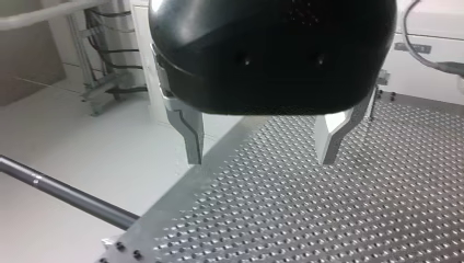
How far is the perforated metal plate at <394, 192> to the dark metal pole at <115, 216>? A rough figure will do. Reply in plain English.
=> The distance separating the perforated metal plate at <394, 192> and the dark metal pole at <115, 216> is roughly 46 cm.
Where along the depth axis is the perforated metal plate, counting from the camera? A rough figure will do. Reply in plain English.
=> Looking through the camera, the perforated metal plate is about 54 cm away.
